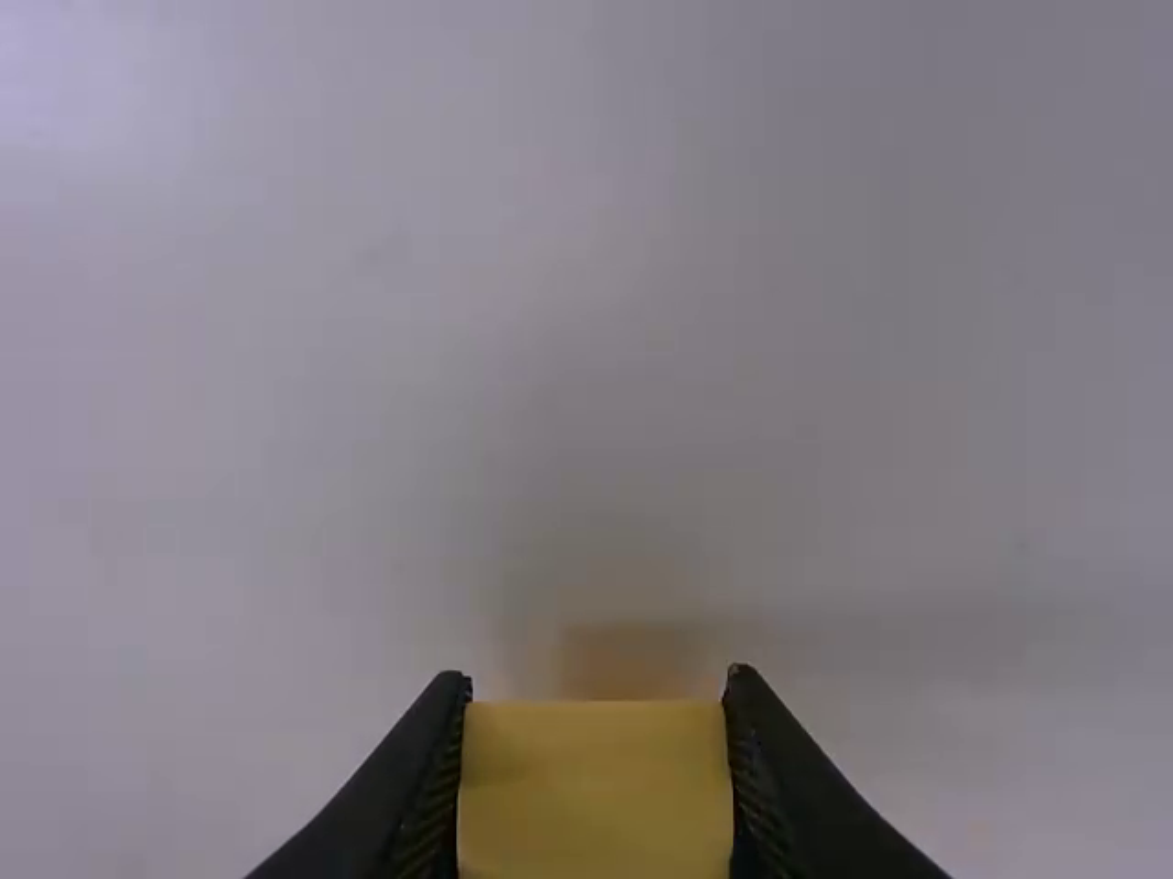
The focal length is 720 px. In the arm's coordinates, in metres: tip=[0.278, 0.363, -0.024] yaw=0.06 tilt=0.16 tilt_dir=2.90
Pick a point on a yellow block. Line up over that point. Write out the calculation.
Yellow block: pixel (594, 786)
Where the gripper would land: (593, 711)
Offset right in the picture ≈ 0.002 m
Offset up in the picture ≈ 0.000 m
Picture right, in the arm's axes = (cos(yaw), sin(yaw)) = (cos(0.06), sin(0.06)) = (0.998, 0.060)
Picture up, in the arm's axes = (-sin(yaw), cos(yaw)) = (-0.060, 0.998)
Move = offset right × picture right + offset up × picture up = 0.002 × (0.998, 0.060) + 0.000 × (-0.060, 0.998) = (0.002, 0.000) m
Goal = tip + move = (0.278, 0.363) + (0.002, 0.000) = (0.280, 0.363) m
Distance to move = √(0.002² + 0.000²) = 0.002 m
Lined up before moving (within 0.02 m)? 0.002 < 0.02, so yes
